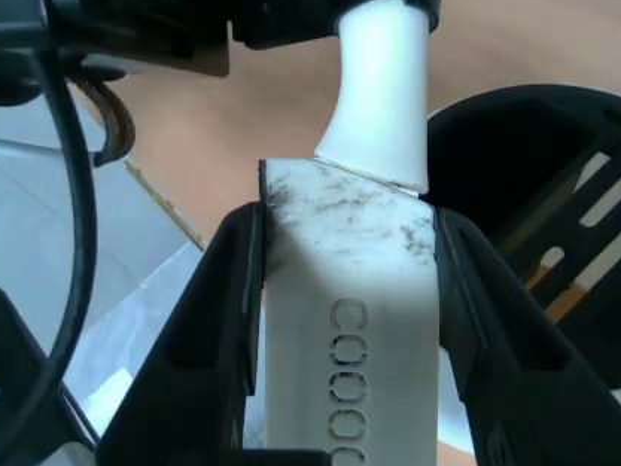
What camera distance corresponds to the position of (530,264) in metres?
0.201

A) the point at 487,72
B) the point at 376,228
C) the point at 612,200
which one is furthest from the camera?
the point at 487,72

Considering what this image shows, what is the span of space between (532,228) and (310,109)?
0.379m

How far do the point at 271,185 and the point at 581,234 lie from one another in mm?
138

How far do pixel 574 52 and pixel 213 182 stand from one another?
0.405 meters

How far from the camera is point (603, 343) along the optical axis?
179 millimetres

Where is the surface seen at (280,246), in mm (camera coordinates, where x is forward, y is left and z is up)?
(132, 8, -4)

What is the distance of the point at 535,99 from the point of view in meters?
0.224

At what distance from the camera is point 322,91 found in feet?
1.833

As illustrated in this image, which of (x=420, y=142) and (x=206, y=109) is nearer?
(x=420, y=142)

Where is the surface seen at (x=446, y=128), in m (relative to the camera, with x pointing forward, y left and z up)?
(0.225, -0.063, 0.048)

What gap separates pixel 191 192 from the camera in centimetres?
51.9

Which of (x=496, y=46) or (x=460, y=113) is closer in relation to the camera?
(x=460, y=113)

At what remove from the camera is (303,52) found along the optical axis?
0.601 metres

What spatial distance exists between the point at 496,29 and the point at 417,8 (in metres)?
0.477

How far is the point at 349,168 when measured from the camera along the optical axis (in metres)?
0.138

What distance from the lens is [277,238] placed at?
133 mm

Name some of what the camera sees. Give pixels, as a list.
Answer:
- spatula (350, 289)
